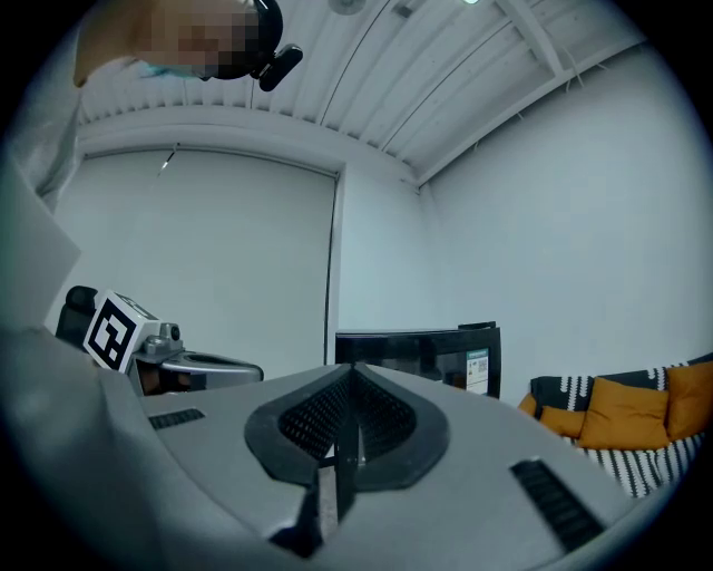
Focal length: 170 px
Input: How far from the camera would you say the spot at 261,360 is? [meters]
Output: That's 1.028m.
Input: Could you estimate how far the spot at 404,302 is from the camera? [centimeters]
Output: Estimated at 141.9cm.
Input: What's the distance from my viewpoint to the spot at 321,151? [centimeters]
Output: It's about 136.1cm away.
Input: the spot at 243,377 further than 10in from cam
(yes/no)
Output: No
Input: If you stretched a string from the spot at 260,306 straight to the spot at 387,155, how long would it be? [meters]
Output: Approximately 2.039m.
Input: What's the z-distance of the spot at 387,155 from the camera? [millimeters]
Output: 1680mm, roughly.
